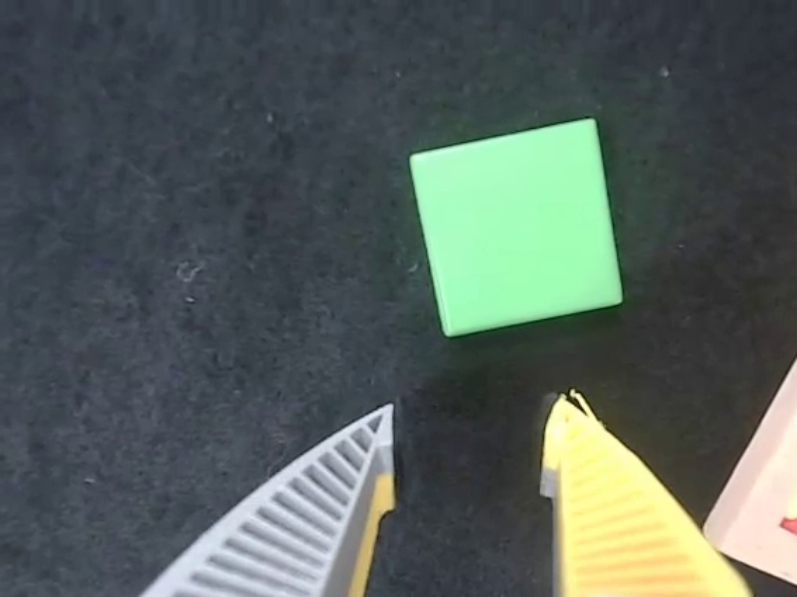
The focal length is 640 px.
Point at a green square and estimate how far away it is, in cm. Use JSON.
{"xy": [516, 224], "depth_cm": 12.0}
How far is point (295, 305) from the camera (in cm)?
13.3
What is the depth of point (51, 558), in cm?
14.3
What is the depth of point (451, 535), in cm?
14.2
